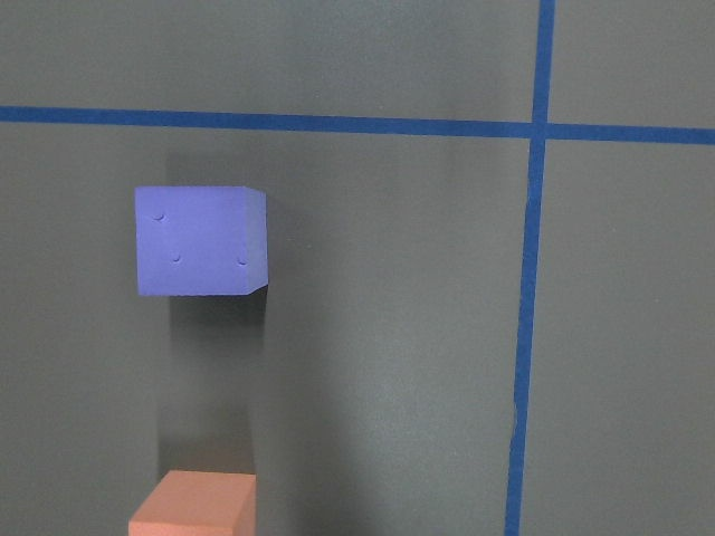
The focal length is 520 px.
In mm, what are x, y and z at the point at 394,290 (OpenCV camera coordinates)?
(25, 17, 345)

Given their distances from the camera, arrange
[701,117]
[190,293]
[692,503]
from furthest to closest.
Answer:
1. [692,503]
2. [701,117]
3. [190,293]

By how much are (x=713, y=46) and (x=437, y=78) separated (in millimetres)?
177

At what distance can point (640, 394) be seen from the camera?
34.8cm

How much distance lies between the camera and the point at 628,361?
346mm

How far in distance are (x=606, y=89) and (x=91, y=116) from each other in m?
0.34

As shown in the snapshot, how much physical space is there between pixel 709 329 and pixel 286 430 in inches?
11.54

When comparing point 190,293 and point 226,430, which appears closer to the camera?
point 190,293

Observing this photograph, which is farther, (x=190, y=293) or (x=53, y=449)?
(x=53, y=449)

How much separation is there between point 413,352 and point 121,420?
0.21 metres

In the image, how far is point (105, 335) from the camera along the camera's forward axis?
0.35 meters

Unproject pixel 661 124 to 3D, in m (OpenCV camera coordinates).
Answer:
(0.197, -0.092, 0.332)

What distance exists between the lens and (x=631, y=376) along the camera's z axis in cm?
34.7

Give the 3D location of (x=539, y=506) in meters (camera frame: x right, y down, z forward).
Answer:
(0.125, 0.166, 0.356)

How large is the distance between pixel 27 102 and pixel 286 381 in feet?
0.83

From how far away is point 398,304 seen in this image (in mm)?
345

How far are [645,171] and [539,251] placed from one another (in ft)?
0.28

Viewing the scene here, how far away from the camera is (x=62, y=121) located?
34.0 centimetres

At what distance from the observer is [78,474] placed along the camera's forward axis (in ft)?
1.18

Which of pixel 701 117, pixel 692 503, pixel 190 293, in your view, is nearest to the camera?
pixel 190 293

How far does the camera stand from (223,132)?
33.8cm

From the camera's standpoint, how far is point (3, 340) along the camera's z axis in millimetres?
352
